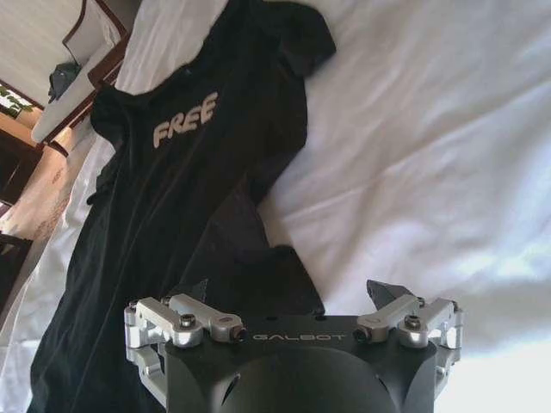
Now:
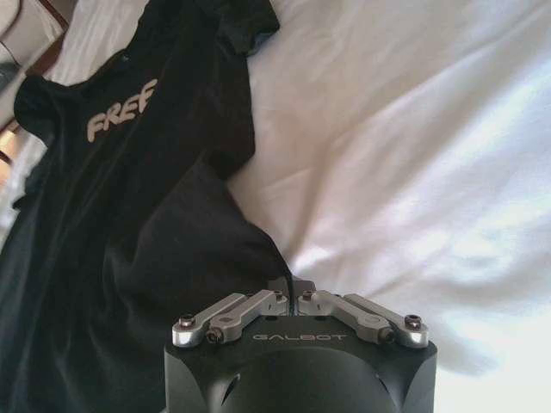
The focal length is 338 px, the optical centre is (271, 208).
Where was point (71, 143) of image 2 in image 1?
[138, 148]
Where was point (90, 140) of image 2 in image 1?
[156, 146]
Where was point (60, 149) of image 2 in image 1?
[129, 153]
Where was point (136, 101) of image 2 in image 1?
[198, 113]
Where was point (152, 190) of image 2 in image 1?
[216, 197]
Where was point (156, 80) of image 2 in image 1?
[216, 94]
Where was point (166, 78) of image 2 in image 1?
[228, 93]
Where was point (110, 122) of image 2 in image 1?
[174, 131]
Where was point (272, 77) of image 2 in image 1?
[329, 98]
